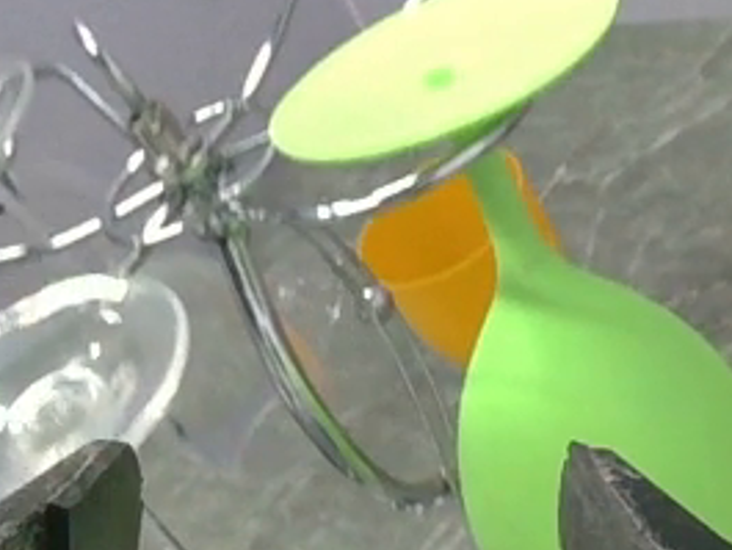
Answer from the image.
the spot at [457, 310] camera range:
0.51 m
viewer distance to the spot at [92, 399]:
0.24 m
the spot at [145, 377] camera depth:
0.24 m
